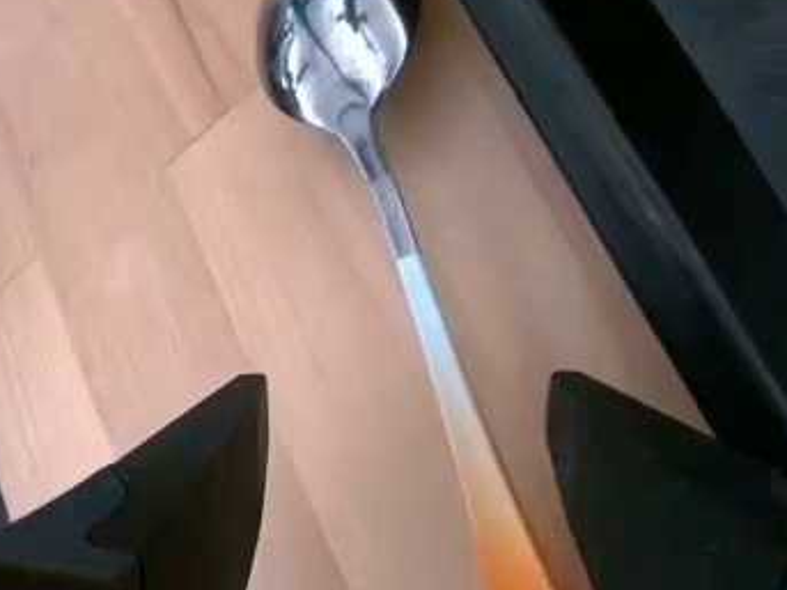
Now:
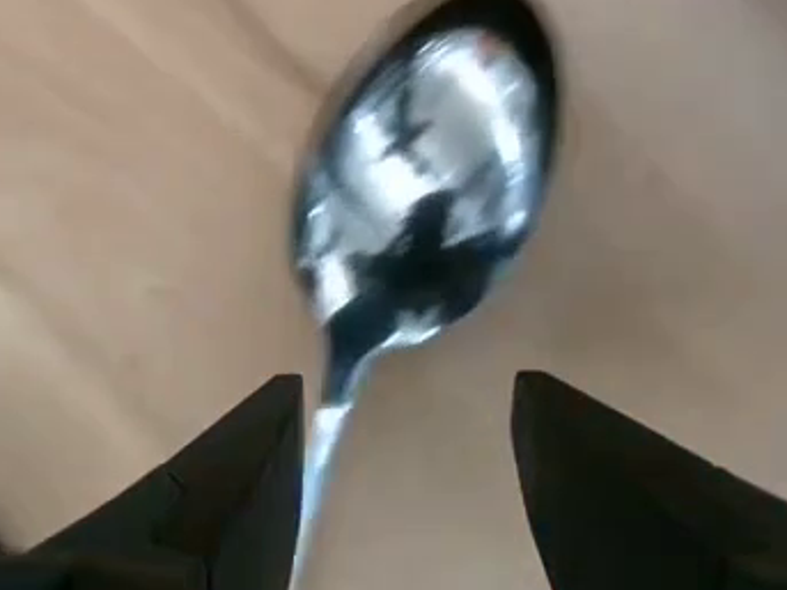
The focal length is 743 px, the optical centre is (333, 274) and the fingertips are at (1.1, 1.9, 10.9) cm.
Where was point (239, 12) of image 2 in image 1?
out of view
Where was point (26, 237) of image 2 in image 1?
[2, 64]
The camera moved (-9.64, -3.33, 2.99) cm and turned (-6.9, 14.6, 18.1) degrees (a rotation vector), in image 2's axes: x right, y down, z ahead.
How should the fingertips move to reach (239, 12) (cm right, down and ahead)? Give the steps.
Match in image 1: out of view, so can't triangulate
Estimated depth ≈ 11.3 cm
Right of the camera = (x − centre x) × depth ÷ focal length = (239 − 333) × 11.3 ÷ 743 = -1.4 cm
Down from the camera = (y − centre y) × depth ÷ focal length = (12 − 274) × 11.3 ÷ 743 = -4.0 cm
From the fingertips = (right, down, depth) − fingertips = (-1.4, -4.0, 11.3) − (1.1, 1.9, 10.9) = (-2.5, -5.9, 0.4) cm
Is that point where the fingertips would close? no
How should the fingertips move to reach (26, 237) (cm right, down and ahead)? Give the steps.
Match in image 1: (2, 64)
Lens distortion: small
With the camera's turn undone = (2, 64) rotated by (6.9, -14.6, -18.1) degrees = (-358, 91)
Shift in x = -358 − 26 = -384 px
Pixels from centre = -358 − 333 = -691 px
Depth = (focal length × move right − pixels from centre × move ahead) ÷ shift = (743 × (-9.64) − (-691) × 2.99) ÷ (-384) = (-7162.52 − (-2066.09)) ÷ (-384) = -5096.43 ÷ (-384) = 13.3 cm
Right of the camera = (x − centre x) × depth ÷ focal length = (26 − 333) × 13.3 ÷ 743 = -5.5 cm
Down from the camera = (y − centre y) × depth ÷ focal length = (237 − 274) × 13.3 ÷ 743 = -0.7 cm
From the fingertips = (right, down, depth) − fingertips = (-5.5, -0.7, 13.3) − (1.1, 1.9, 10.9) = (-6.6, -2.6, 2.4) cm
Is that point where the fingertips would close? no
